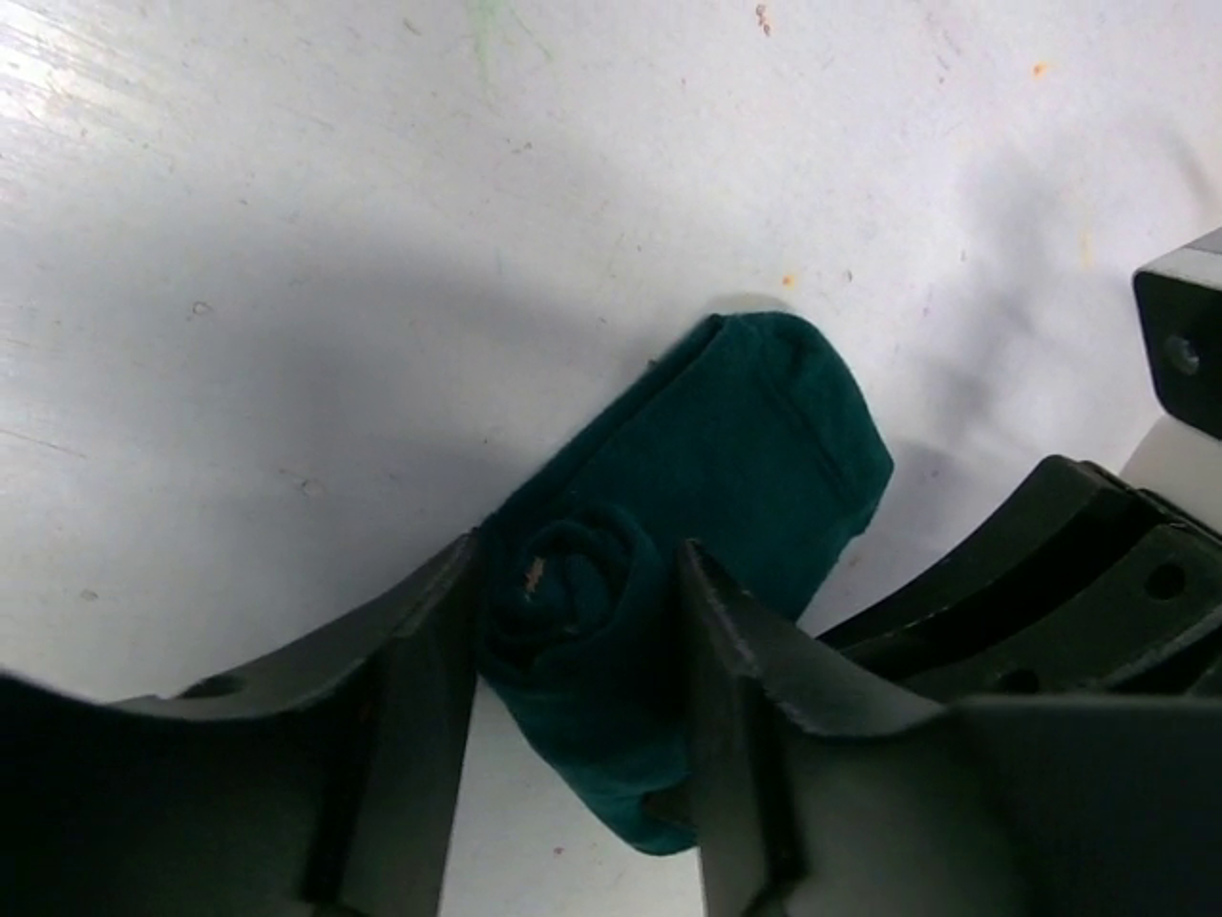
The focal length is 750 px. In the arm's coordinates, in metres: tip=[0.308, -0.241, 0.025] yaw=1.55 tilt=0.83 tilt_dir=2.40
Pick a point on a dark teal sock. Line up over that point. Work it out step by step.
Dark teal sock: pixel (745, 447)
Spot straight below the gripper: (578, 552)
Gap right in the image ~ 0.052 m
Gap up in the image ~ 0.012 m
Image right, in the arm's axes = (cos(yaw), sin(yaw)) = (cos(1.55), sin(1.55)) = (0.021, 1.000)
Image up, in the arm's axes = (-sin(yaw), cos(yaw)) = (-1.000, 0.021)
Move = gap right * image right + gap up * image up = 0.052 * (0.021, 1.000) + 0.012 * (-1.000, 0.021) = (-0.011, 0.052) m
Goal = tip + move = (0.308, -0.241) + (-0.011, 0.052) = (0.297, -0.189) m
Distance to move = sqrt((-0.011)**2 + 0.052**2) = 0.053 m
Lined up before the move (within 0.02 m)? 0.053 >= 0.02, so no
